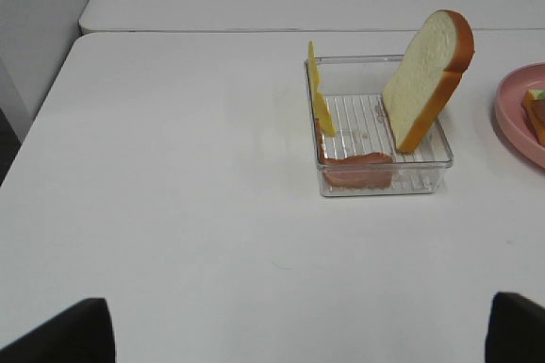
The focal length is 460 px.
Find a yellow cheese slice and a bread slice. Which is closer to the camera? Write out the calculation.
Yellow cheese slice: at (319, 104), depth ~ 52.1 cm
Bread slice: at (438, 54), depth ~ 46.5 cm
Compare the depths: 46.5 < 52.1
Answer: bread slice
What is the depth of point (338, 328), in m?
0.38
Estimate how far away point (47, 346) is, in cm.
9.1
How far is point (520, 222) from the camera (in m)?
0.46
